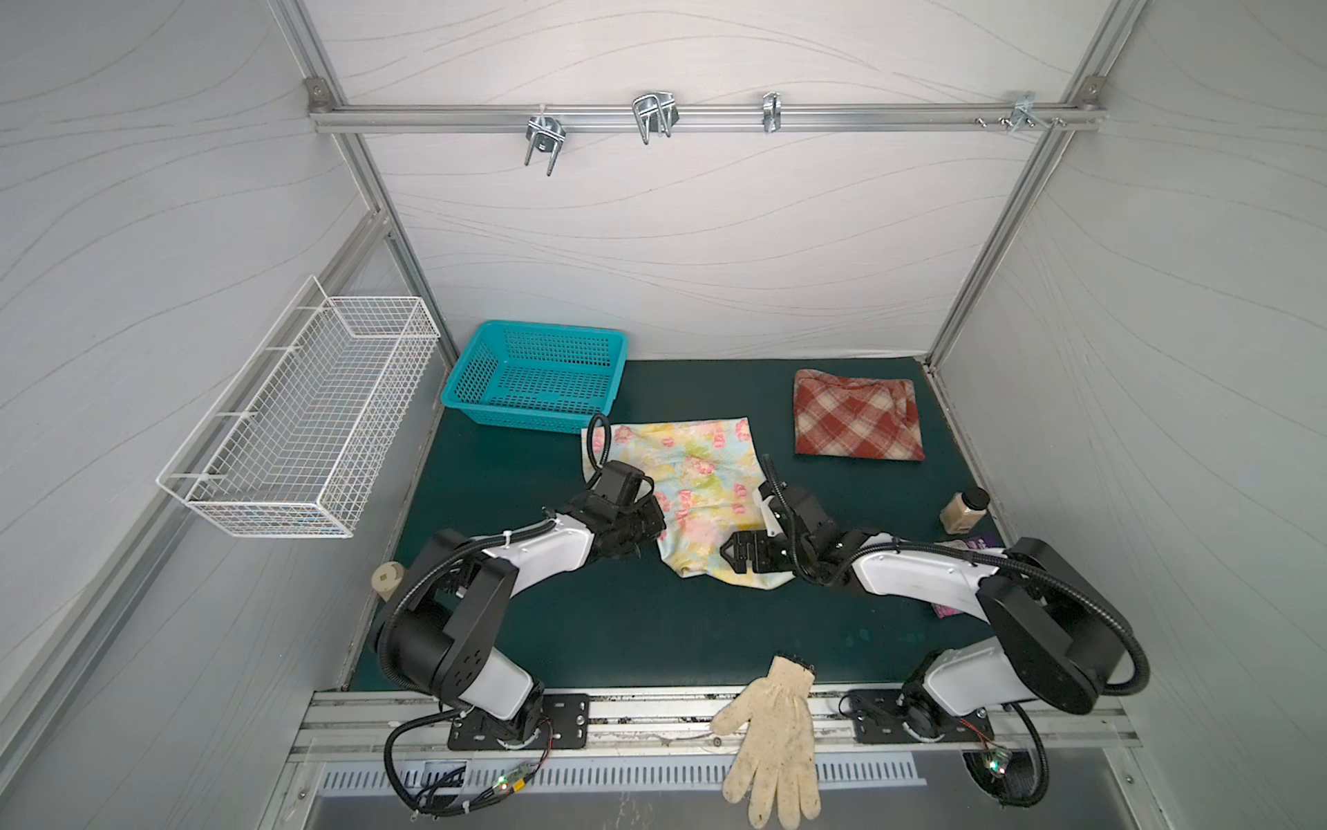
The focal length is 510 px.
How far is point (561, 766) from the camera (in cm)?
71.5
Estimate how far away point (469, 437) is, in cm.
109.3
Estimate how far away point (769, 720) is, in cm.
75.2
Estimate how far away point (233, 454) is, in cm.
60.7
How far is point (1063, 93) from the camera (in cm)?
82.9
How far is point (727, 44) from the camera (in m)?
0.765
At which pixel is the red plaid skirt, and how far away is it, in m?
(854, 418), 1.099 m
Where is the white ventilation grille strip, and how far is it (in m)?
(333, 777), 0.710 m
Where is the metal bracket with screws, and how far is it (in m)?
(1023, 113), 0.785 m
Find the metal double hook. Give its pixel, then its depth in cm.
(657, 111), 78.9 cm
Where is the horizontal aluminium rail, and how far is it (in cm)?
(677, 116), 78.7 cm
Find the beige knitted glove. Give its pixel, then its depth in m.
(772, 766), 0.714 m
